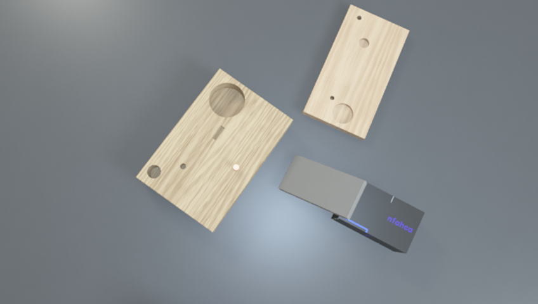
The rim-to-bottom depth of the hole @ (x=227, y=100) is 2 cm.
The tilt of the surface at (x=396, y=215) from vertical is 90°.
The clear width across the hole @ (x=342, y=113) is 3 cm.
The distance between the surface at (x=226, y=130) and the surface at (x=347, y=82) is 18 cm.
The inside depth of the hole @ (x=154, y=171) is 2 cm.
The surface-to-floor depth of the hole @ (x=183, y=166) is 1 cm.
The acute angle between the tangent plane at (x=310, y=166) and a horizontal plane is 31°.
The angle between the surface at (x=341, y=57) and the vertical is 90°.
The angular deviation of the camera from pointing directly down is 10°.
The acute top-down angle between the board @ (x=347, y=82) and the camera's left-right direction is 66°.
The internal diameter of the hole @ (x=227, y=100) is 4 cm.
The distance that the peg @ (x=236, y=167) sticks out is 1 cm.
